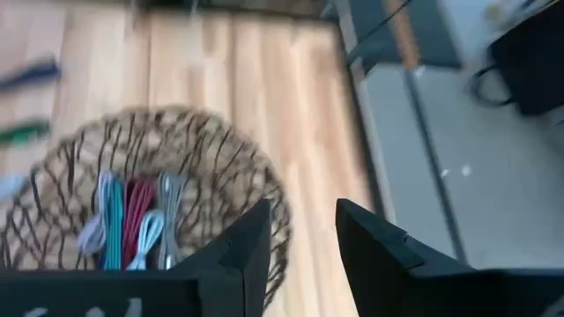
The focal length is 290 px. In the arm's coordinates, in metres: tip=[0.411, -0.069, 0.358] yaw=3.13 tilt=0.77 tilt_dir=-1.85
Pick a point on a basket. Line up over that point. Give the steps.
Basket: at (144, 142)
Spot straight below the gripper: (224, 258)
Offset right in the picture ≈ -0.132 m
Offset up in the picture ≈ 0.156 m
Picture right, in the arm's axes = (cos(yaw), sin(yaw)) = (cos(3.13), sin(3.13)) = (-1.000, 0.012)
Picture up, in the arm's axes = (-sin(yaw), cos(yaw)) = (-0.012, -1.000)
Move = offset right * picture right + offset up * picture up = -0.132 * (-1.000, 0.012) + 0.156 * (-0.012, -1.000) = (0.130, -0.158) m
Target = tip + move = (0.411, -0.069) + (0.130, -0.158) = (0.541, -0.227) m
Length of the move = sqrt(0.130^2 + (-0.158)^2) = 0.205 m
Already lined up (within 0.02 m)? 0.205 >= 0.02, so no
